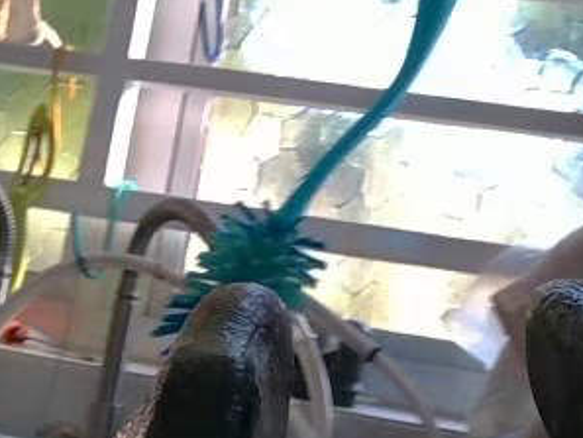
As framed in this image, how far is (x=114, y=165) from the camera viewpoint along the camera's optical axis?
1.983ft

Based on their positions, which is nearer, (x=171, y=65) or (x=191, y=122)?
(x=171, y=65)

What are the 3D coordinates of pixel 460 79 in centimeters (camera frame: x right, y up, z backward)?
(13.6, 11.2, -62.5)

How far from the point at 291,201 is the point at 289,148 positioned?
10.03 inches

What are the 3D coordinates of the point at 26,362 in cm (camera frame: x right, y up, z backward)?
(-19.4, -10.5, -57.5)

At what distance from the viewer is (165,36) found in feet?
2.146

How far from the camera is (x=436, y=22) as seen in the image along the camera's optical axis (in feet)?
1.701

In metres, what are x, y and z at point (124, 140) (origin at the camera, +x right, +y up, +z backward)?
(-0.130, 0.061, -0.618)

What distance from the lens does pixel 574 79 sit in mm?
612

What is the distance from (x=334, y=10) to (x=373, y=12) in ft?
0.107

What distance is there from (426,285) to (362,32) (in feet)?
0.715

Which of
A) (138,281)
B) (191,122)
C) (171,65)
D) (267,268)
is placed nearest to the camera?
(267,268)

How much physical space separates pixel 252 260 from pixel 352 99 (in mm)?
238

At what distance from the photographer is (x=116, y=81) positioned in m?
0.609

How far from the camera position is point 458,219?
0.619 meters

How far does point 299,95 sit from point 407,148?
4.22 inches

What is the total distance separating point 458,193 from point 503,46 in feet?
0.408

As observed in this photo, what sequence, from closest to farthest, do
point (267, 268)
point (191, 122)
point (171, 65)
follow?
point (267, 268) → point (171, 65) → point (191, 122)

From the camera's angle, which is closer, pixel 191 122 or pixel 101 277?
pixel 101 277

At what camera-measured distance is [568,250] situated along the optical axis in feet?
1.345

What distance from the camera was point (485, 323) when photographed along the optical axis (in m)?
0.529

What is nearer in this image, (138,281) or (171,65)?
(138,281)

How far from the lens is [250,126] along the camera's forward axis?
67.1cm
